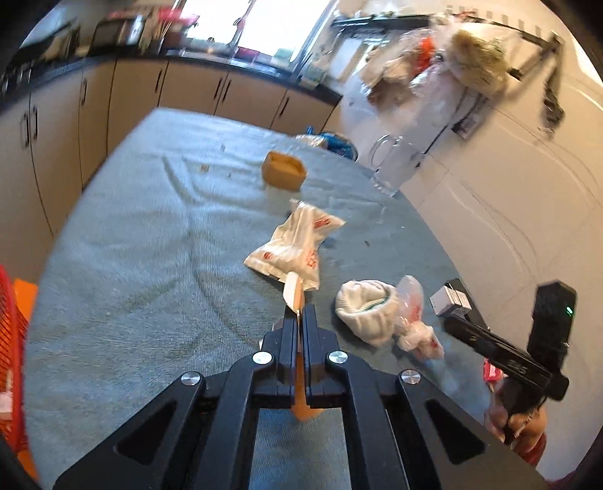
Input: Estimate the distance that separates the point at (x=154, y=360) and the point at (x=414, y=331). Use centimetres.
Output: Somewhere around 23.5 centimetres.
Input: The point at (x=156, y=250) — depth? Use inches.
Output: About 7.0 inches from the camera.
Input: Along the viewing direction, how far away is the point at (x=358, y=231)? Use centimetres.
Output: The camera is 35.8 centimetres from the point at (x=358, y=231).
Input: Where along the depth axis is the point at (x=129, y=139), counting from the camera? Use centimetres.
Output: Its depth is about 26.0 centimetres.
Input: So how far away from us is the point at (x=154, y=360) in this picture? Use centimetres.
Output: Around 12.1 centimetres.
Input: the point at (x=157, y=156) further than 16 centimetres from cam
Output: Yes.
